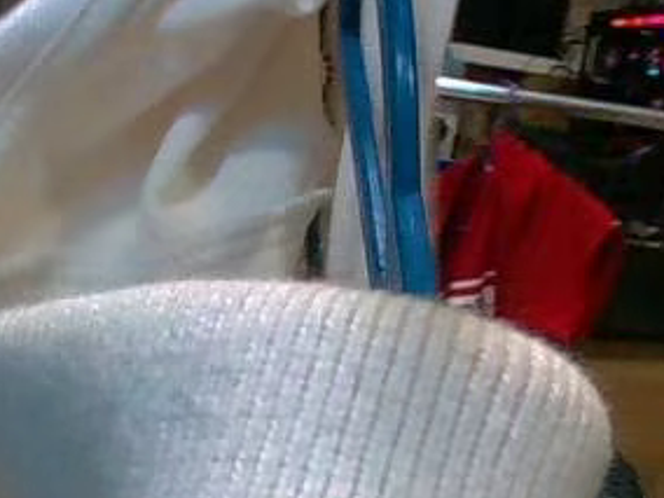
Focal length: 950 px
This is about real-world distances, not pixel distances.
Could you work out the distance between the point at (604, 459) and the point at (122, 199)?
12.8 centimeters
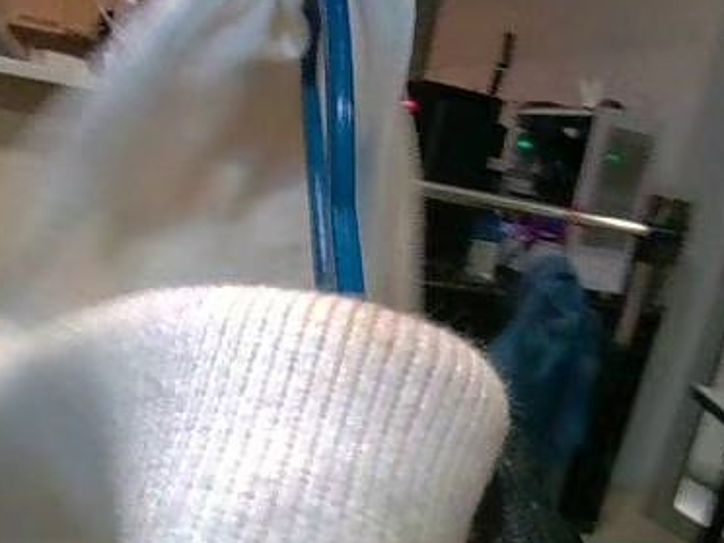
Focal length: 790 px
Could you work out the distance between the point at (104, 207) and the point at (76, 267)?
1.1 centimeters
